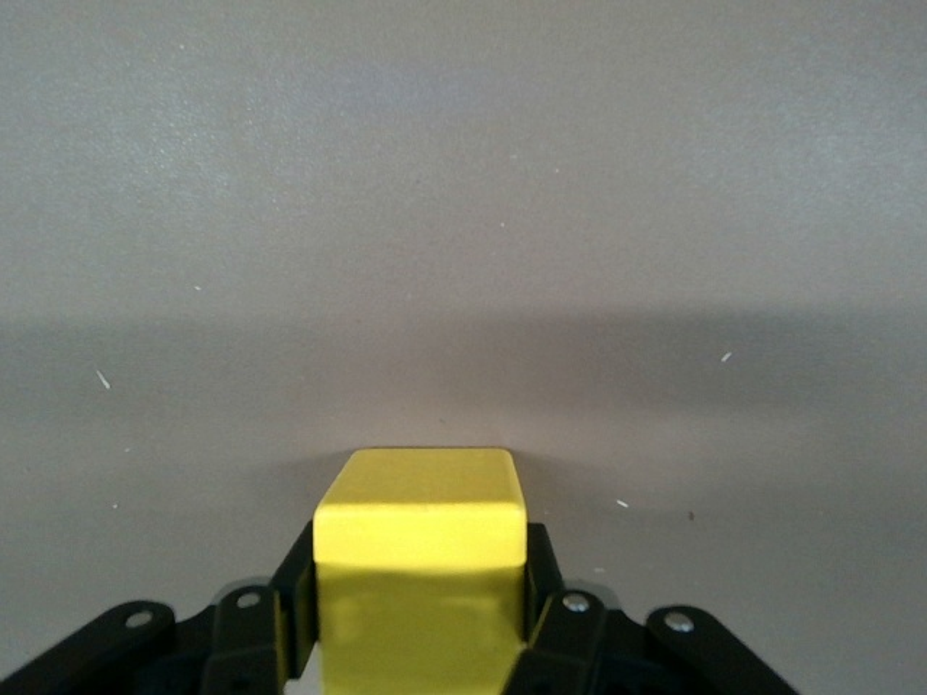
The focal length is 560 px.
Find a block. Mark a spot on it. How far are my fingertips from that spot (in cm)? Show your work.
Where the fingertips would meet: at (430, 553), depth ≈ 16.4 cm
Block: at (420, 545), depth ≈ 13.3 cm
Ahead = object depth − fingertip depth = 13.3 − 16.4 = -3.1 cm
Right of the fingertips ≈ 0.0 cm
Down from the fingertips ≈ -1.3 cm
Distance = √(ahead² + right² + down²) = √((-3.1)² + 0.0² + (-1.3)²) = 3.4 cm
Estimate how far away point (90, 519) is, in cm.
18.3
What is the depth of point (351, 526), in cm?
13.2
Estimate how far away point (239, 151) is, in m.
0.16
